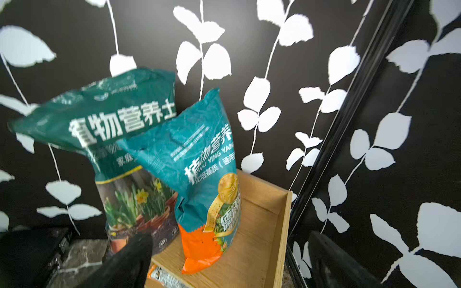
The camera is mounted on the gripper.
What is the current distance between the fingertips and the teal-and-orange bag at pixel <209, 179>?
19.0 centimeters.
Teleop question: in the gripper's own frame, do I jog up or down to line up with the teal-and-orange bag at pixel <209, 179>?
Down.
